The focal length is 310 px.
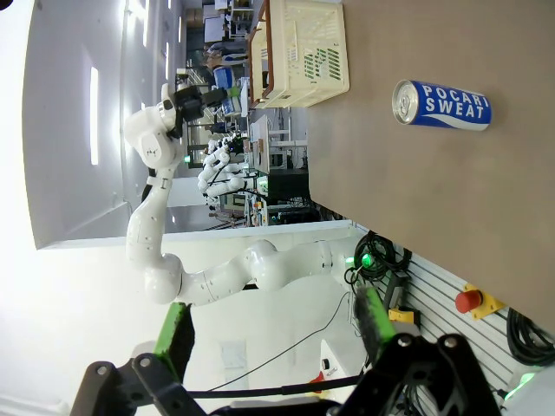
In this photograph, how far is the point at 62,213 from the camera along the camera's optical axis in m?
2.202

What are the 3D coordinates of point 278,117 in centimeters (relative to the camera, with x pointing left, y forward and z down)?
(-6.1, 520.4, -168.1)

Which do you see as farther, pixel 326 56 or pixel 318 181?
pixel 318 181

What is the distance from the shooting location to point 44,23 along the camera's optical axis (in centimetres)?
163.4

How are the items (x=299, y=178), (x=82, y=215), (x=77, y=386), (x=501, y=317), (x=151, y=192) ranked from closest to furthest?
(x=501, y=317) < (x=151, y=192) < (x=77, y=386) < (x=82, y=215) < (x=299, y=178)

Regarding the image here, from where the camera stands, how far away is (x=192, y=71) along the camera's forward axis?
606.6cm

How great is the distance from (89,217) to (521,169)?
10.616 feet

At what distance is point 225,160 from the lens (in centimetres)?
333.8

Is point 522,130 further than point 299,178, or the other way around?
point 299,178

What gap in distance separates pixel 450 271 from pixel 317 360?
216.7 cm

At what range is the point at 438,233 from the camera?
0.466 m

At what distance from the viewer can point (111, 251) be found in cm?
183.2

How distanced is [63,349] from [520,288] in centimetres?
265.8

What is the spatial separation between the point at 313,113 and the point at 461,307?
0.794m

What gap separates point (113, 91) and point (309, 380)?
3.889m

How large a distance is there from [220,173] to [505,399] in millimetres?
3359

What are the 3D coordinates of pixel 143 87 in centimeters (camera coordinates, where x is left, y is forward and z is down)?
(220.8, 461.1, -212.7)

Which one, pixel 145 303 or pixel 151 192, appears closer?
pixel 151 192

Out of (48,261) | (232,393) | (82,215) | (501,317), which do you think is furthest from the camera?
(82,215)

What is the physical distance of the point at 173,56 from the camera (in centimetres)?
584.0

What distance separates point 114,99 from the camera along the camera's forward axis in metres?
3.438

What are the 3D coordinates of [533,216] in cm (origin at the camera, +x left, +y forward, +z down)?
(-30.0, 27.3, 0.2)

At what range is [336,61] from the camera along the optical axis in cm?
71.4
